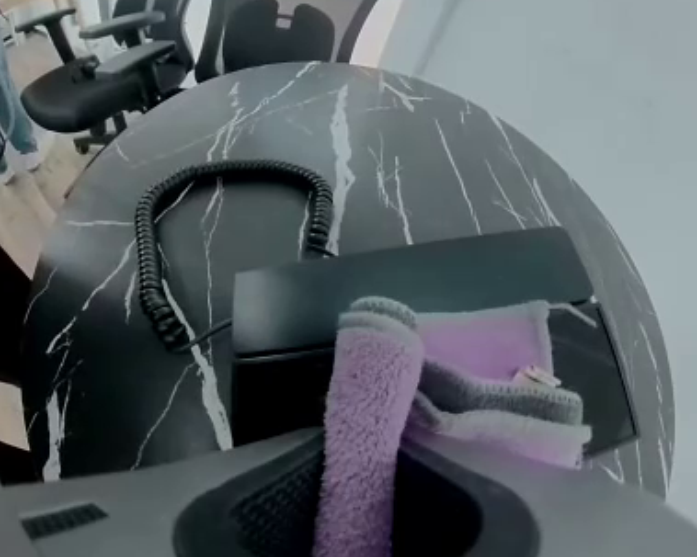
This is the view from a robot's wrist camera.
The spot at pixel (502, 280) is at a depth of 126 millimetres.
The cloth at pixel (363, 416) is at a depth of 86 millimetres.
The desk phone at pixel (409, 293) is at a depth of 131 millimetres.
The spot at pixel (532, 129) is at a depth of 589 millimetres.
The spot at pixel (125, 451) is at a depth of 111 millimetres.
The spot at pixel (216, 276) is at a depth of 173 millimetres.
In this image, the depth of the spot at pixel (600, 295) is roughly 287 millimetres.
